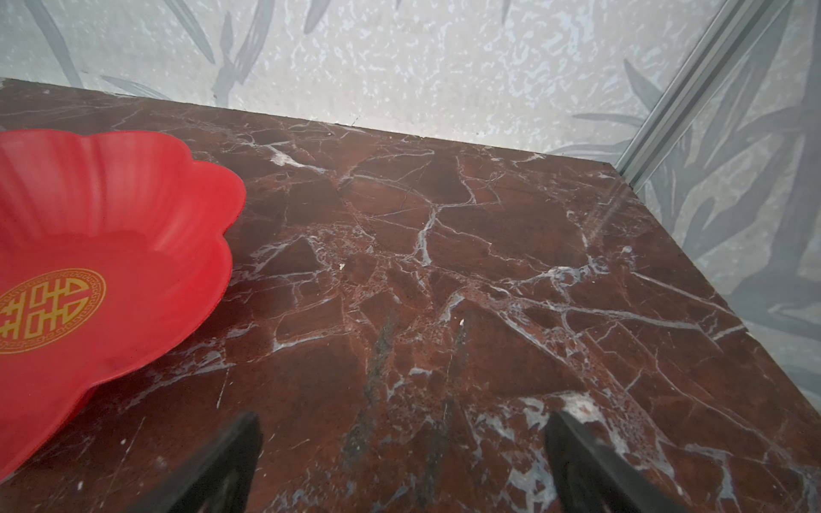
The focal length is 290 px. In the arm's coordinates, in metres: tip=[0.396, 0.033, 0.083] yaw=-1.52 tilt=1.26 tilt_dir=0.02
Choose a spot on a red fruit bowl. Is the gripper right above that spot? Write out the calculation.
Red fruit bowl: pixel (118, 214)
Spot straight below the gripper: (381, 476)
Gap right in the picture: about -0.214 m
Gap up in the picture: about 0.154 m
Picture right, in the arm's axes = (cos(yaw), sin(yaw)) = (cos(-1.52), sin(-1.52)) = (0.051, -0.999)
Picture up, in the arm's axes = (-sin(yaw), cos(yaw)) = (0.999, 0.051)
Move = gap right * picture right + gap up * picture up = -0.214 * (0.051, -0.999) + 0.154 * (0.999, 0.051) = (0.143, 0.222) m
Target = tip + move = (0.396, 0.033) + (0.143, 0.222) = (0.539, 0.255) m
Distance to move = sqrt(0.143^2 + 0.222^2) = 0.264 m
Lined up (within 0.02 m)? 0.264 >= 0.02, so no
